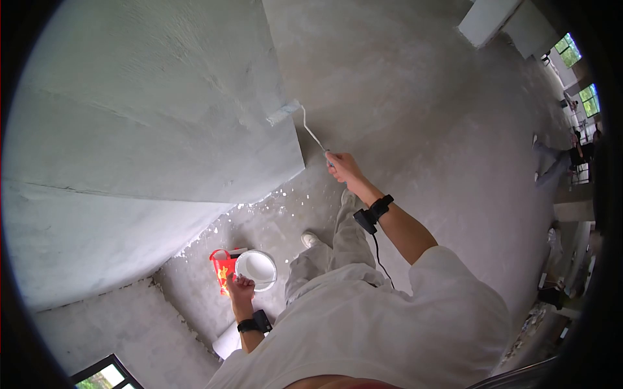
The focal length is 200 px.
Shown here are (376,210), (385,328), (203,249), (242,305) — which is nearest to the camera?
(385,328)

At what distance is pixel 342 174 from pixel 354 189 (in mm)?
51

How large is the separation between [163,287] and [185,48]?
218.1cm

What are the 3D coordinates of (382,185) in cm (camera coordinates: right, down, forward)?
(63.1, -0.1, 155.3)

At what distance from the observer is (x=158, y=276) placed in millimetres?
1463

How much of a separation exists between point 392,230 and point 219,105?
1.580ft

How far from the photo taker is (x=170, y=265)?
4.901 ft

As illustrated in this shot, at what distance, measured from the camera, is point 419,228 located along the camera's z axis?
0.402 m

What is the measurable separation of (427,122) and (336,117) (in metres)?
0.994

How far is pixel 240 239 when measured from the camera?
157.5 centimetres

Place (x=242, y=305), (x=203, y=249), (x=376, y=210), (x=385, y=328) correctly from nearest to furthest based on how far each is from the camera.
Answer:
1. (x=385, y=328)
2. (x=376, y=210)
3. (x=242, y=305)
4. (x=203, y=249)

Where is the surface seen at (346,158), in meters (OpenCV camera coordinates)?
(0.110, -0.073, 0.524)

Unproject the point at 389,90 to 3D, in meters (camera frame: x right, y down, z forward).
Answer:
(0.831, -0.948, 1.688)

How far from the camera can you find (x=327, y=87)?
1785mm

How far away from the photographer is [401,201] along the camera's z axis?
1526mm

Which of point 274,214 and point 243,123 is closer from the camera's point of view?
point 243,123

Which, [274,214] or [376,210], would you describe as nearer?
[376,210]

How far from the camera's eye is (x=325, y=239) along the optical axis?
59.42 inches

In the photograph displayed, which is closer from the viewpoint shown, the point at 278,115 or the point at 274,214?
the point at 278,115

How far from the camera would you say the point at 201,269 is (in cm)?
150.7

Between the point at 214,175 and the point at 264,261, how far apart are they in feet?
1.279

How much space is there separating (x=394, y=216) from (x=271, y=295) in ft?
4.689

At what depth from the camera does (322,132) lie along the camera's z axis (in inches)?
65.97
